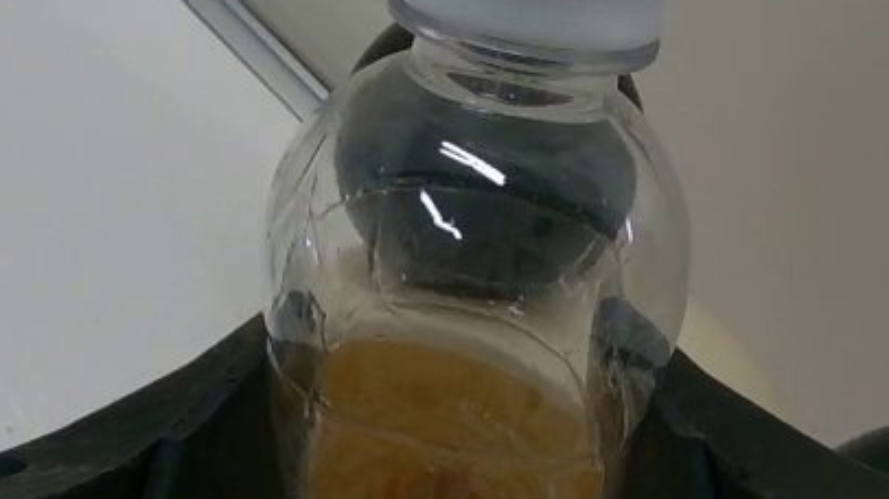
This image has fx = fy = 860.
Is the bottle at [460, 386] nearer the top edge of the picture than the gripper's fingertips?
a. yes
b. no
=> b.
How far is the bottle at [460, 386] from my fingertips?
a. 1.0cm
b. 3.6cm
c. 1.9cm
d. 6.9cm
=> b.
